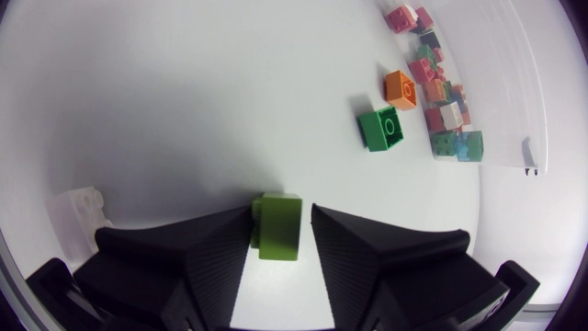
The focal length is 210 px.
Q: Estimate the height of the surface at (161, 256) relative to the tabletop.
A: It's 2.2 inches up.
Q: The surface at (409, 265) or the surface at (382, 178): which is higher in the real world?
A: It's the surface at (409, 265).
